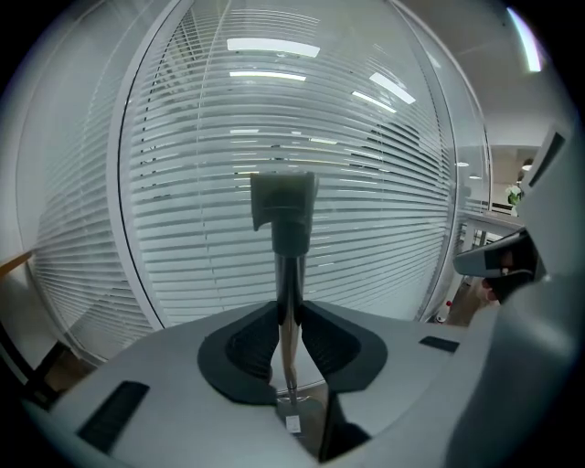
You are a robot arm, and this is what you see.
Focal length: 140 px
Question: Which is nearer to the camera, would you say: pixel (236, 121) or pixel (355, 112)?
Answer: pixel (236, 121)

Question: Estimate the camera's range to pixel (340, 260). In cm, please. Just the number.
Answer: 33.6

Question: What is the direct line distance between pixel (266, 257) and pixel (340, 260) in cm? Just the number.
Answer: 18.5

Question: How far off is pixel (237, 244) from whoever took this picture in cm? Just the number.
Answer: 26.3

